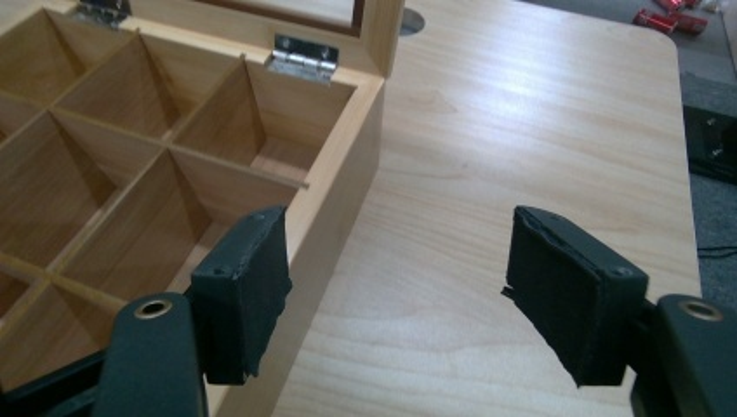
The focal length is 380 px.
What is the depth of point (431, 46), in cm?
34.1
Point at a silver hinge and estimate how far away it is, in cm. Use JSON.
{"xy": [303, 59], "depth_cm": 20.7}
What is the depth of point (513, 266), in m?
0.091
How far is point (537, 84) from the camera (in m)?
0.315
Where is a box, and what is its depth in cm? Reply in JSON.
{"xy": [172, 174], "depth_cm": 17.9}
